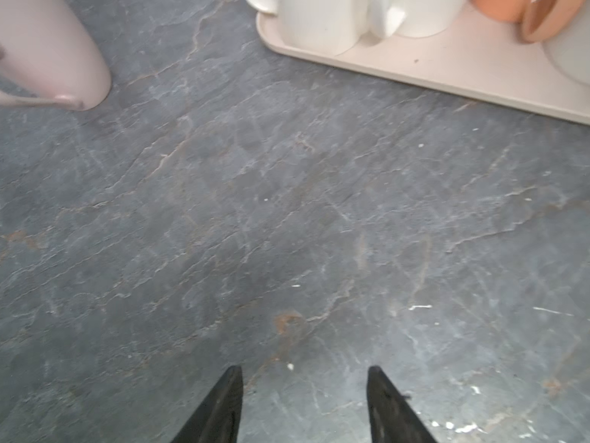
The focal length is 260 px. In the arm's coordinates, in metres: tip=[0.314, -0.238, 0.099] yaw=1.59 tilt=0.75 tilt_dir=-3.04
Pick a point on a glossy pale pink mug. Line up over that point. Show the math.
Glossy pale pink mug: at (27, 38)
Spot straight below the gripper: (311, 345)
Offset right in the image ~ -0.200 m
Offset up in the image ~ 0.202 m
Image right, in the arm's axes = (cos(yaw), sin(yaw)) = (cos(1.59), sin(1.59)) = (-0.019, 1.000)
Image up, in the arm's axes = (-sin(yaw), cos(yaw)) = (-1.000, -0.019)
Move = offset right * image right + offset up * image up = -0.200 * (-0.019, 1.000) + 0.202 * (-1.000, -0.019) = (-0.198, -0.204) m
Goal = tip + move = (0.314, -0.238) + (-0.198, -0.204) = (0.116, -0.442) m
Length of the move = sqrt((-0.198)**2 + (-0.204)**2) = 0.284 m
Already lined up (within 0.02 m)? 0.284 >= 0.02, so no
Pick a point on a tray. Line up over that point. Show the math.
Tray: at (474, 60)
Spot straight below the gripper: (311, 345)
Offset right in the image ~ 0.149 m
Offset up in the image ~ 0.221 m
Image right, in the arm's axes = (cos(yaw), sin(yaw)) = (cos(1.59), sin(1.59)) = (-0.019, 1.000)
Image up, in the arm's axes = (-sin(yaw), cos(yaw)) = (-1.000, -0.019)
Move = offset right * image right + offset up * image up = 0.149 * (-0.019, 1.000) + 0.221 * (-1.000, -0.019) = (-0.224, 0.145) m
Goal = tip + move = (0.314, -0.238) + (-0.224, 0.145) = (0.090, -0.093) m
Length of the move = sqrt((-0.224)**2 + 0.145**2) = 0.267 m
Already lined up (within 0.02 m)? 0.267 >= 0.02, so no
